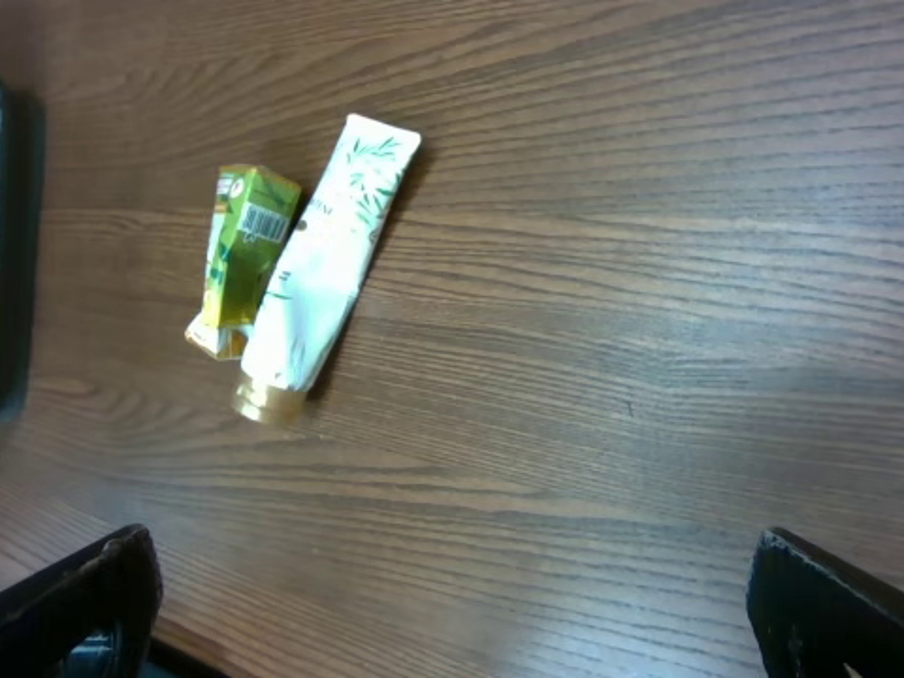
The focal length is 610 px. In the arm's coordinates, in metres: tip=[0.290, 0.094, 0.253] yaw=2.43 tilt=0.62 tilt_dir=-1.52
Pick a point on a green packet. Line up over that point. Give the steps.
Green packet: pixel (257, 194)
Going straight down, the gripper lands at: (665, 403)
Offset right in the picture ≈ -0.257 m
Offset up in the picture ≈ 0.131 m
Picture right, in the arm's axes = (cos(yaw), sin(yaw)) = (cos(2.43), sin(2.43)) = (-0.757, 0.653)
Picture up, in the arm's axes = (-sin(yaw), cos(yaw)) = (-0.653, -0.757)
Move = offset right × picture right + offset up × picture up = -0.257 × (-0.757, 0.653) + 0.131 × (-0.653, -0.757) = (0.109, -0.267) m
Target = tip + move = (0.290, 0.094) + (0.109, -0.267) = (0.399, -0.173) m
Length of the move = √(0.109² + (-0.267)²) = 0.288 m
Lined up already (within 0.02 m)? 0.288 ≥ 0.02, so no
